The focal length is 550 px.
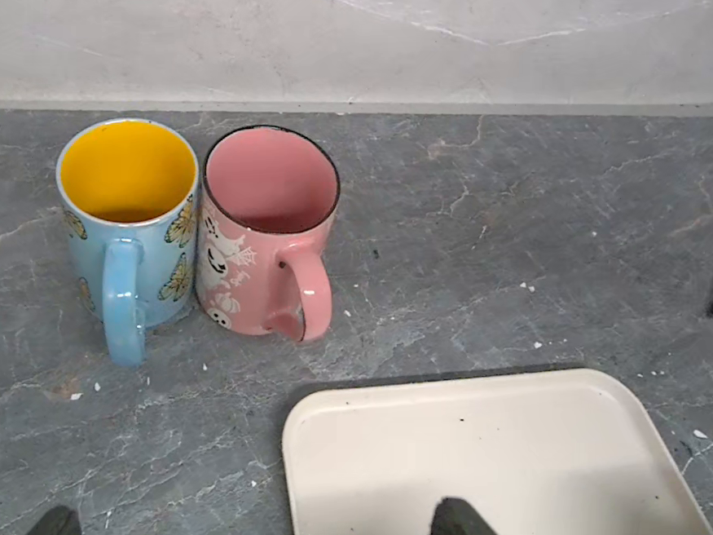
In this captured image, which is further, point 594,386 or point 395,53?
point 395,53

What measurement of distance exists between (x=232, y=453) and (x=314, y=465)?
0.174 ft

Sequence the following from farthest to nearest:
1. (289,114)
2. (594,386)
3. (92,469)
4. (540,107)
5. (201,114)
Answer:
1. (540,107)
2. (289,114)
3. (201,114)
4. (594,386)
5. (92,469)

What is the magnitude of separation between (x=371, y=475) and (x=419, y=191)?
259mm

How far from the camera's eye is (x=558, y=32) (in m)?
0.625

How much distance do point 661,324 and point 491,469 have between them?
0.728ft

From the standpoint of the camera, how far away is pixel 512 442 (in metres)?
0.414

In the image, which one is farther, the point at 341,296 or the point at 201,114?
the point at 201,114

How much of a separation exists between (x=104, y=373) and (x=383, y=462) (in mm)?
193

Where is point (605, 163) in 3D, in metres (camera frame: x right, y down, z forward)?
(0.258, -0.107, 0.636)

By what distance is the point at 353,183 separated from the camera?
0.519m

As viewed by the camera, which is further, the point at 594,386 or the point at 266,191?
the point at 594,386

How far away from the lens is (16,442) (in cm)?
31.4

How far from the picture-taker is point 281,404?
0.379 meters

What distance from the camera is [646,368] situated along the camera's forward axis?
489mm

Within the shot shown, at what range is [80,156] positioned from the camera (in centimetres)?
31.5

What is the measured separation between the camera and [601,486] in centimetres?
41.5

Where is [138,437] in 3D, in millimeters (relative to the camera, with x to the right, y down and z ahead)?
(-141, 101, 338)

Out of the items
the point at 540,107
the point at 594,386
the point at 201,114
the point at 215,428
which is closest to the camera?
the point at 215,428

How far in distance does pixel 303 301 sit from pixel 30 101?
37.0 centimetres

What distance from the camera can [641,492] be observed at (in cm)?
42.1

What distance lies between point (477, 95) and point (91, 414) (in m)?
0.527

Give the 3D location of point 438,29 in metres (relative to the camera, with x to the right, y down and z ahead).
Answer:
(0.080, -0.230, 0.574)
